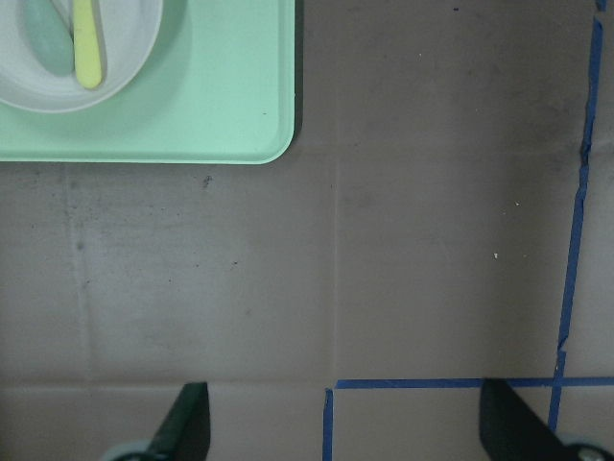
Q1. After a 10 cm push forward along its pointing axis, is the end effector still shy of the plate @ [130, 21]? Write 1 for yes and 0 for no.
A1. 1

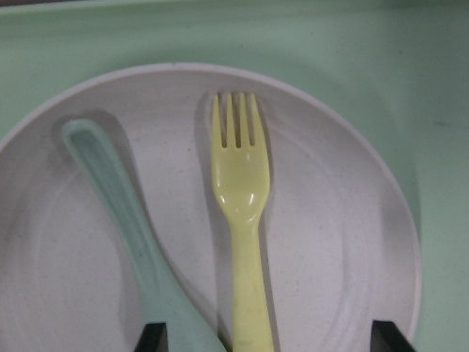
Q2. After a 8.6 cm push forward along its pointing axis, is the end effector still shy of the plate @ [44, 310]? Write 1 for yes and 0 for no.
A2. 0

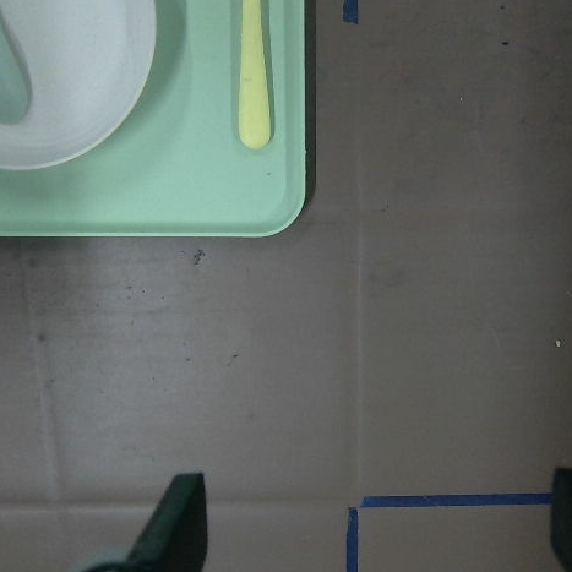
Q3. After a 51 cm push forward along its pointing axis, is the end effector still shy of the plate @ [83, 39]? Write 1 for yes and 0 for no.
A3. 0

